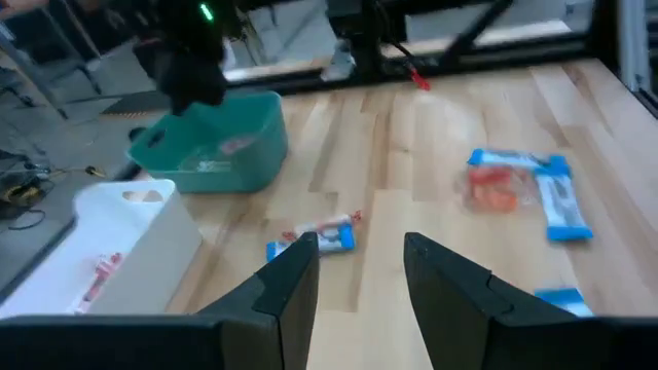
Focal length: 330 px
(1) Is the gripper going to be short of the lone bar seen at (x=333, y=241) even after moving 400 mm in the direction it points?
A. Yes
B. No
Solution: B
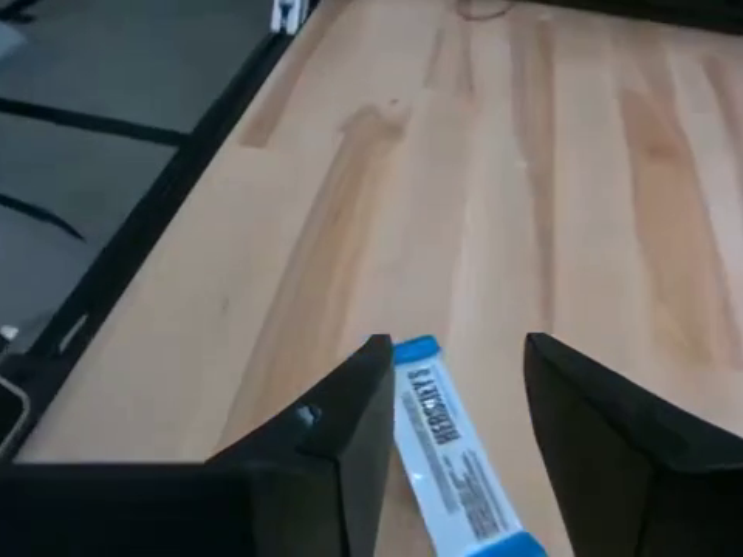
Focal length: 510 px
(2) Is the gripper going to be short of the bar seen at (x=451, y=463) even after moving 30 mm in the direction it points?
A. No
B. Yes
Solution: B
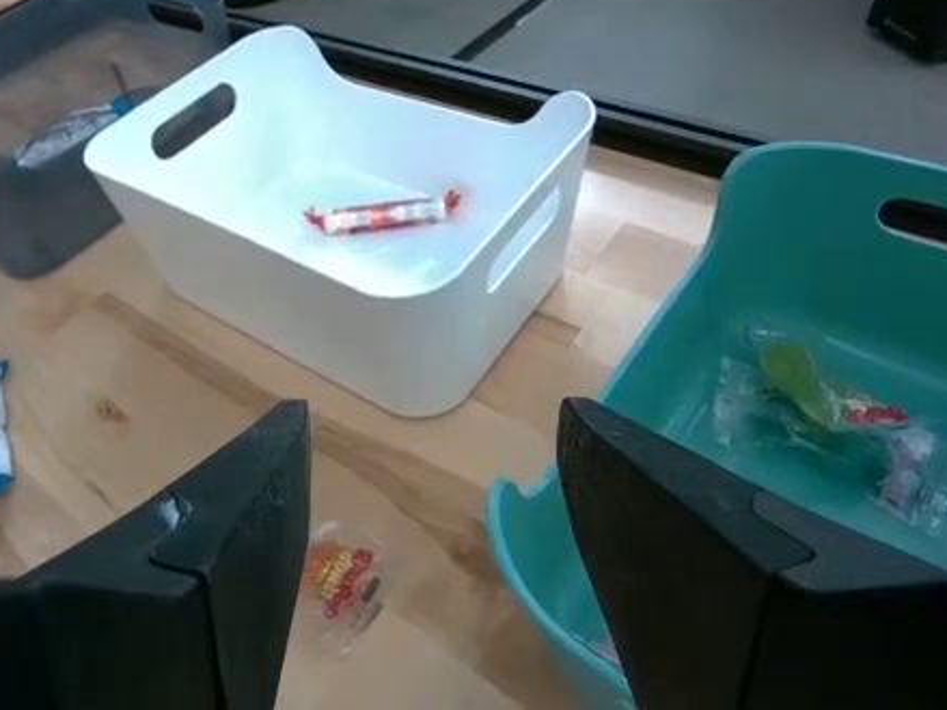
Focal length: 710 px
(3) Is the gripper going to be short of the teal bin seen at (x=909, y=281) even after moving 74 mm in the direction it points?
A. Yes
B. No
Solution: A
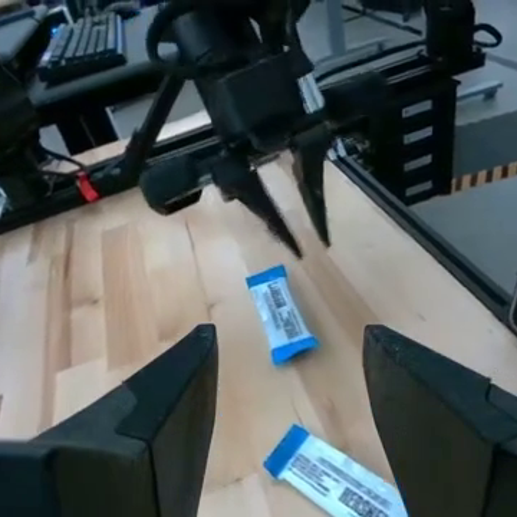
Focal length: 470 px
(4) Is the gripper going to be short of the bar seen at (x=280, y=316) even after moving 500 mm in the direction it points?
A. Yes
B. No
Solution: B
